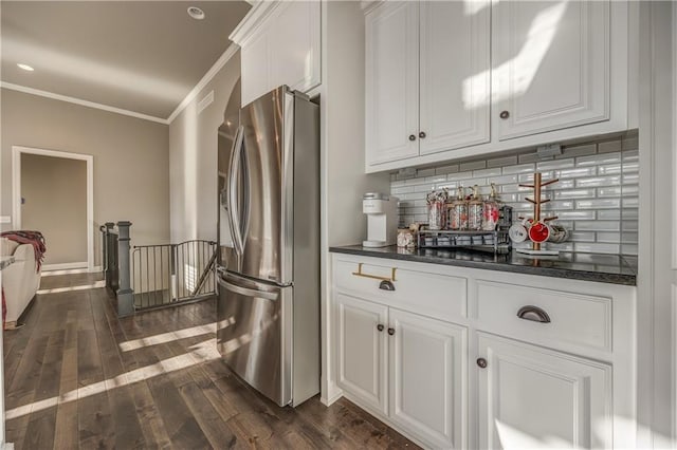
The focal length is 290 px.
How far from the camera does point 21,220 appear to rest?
526cm

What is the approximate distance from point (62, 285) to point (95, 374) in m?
3.59

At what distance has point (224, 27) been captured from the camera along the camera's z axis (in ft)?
10.9

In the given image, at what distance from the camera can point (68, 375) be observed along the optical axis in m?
1.99

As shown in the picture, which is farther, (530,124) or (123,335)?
(123,335)

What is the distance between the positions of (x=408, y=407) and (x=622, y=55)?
1.67 m

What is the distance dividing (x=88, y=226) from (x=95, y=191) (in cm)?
68

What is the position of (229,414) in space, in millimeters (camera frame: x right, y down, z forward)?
(-609, 1057, 1608)

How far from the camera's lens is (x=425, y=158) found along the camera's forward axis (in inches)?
65.2

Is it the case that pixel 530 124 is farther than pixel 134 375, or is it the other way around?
pixel 134 375

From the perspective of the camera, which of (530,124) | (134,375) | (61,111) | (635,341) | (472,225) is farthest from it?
(61,111)

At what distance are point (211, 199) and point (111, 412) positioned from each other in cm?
308

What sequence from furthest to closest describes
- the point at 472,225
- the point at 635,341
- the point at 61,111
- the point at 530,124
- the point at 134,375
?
the point at 61,111, the point at 134,375, the point at 472,225, the point at 530,124, the point at 635,341

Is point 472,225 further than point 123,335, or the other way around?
point 123,335

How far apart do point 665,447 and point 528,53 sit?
1.45 meters

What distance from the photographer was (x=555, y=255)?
1.24 meters

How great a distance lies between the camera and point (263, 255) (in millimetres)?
1679

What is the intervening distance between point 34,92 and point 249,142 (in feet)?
19.8

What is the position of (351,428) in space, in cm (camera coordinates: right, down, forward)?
(7, 106, 150)

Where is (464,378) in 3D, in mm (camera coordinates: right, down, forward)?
(506, 616, 1157)

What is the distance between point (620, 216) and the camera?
1.29 meters

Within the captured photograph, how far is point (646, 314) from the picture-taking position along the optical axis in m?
0.80

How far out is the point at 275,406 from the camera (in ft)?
5.54
